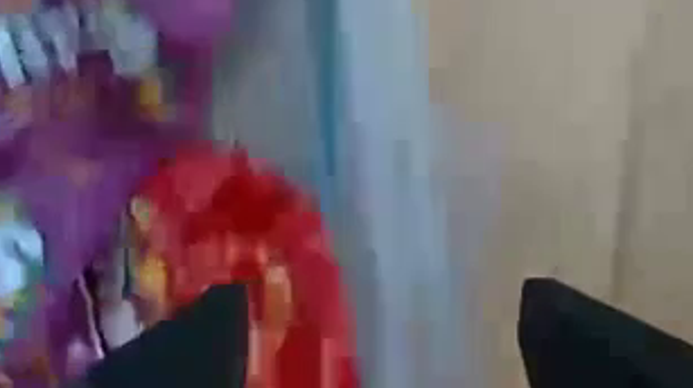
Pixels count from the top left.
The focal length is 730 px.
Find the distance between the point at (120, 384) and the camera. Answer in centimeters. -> The point at (120, 384) sits about 7.0 centimeters away.
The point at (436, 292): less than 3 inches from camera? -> No
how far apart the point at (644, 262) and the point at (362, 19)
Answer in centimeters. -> Estimated: 8.3 centimeters.
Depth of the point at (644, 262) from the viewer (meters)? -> Around 0.155 meters.
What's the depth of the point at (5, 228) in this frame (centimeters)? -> Its depth is about 15.2 centimeters.
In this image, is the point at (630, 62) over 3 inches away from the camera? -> Yes
